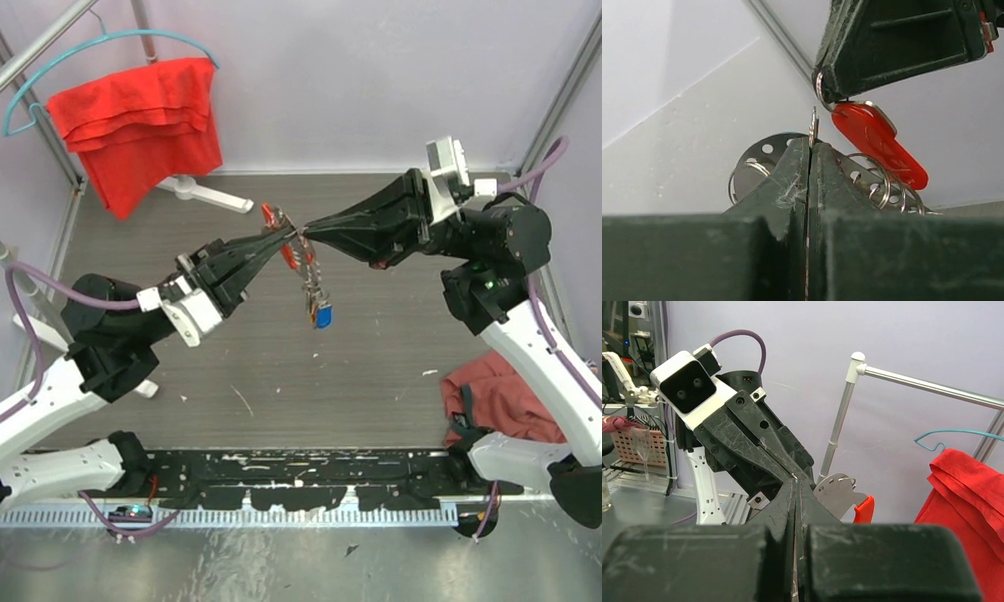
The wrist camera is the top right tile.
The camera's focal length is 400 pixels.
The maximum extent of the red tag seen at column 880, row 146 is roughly five centimetres.
